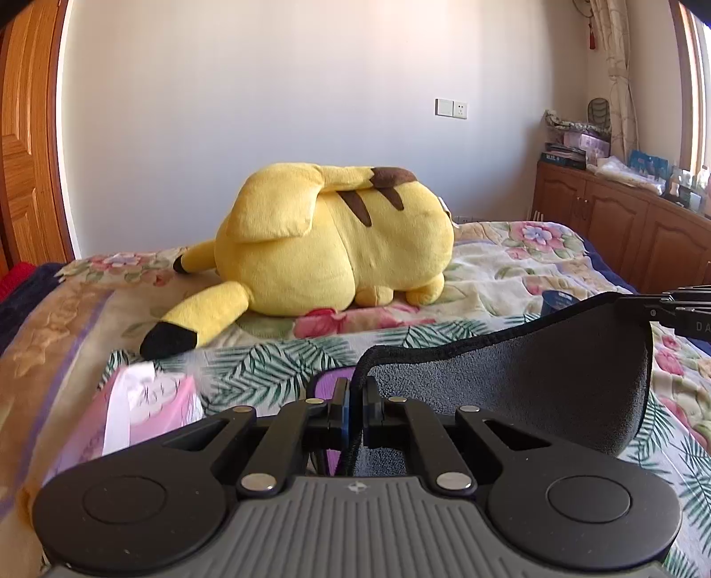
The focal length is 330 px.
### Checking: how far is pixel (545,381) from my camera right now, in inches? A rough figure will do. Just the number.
7

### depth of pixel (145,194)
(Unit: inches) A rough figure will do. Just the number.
48

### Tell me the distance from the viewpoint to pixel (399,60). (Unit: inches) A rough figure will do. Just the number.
46

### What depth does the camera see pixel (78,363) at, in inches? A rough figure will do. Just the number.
13

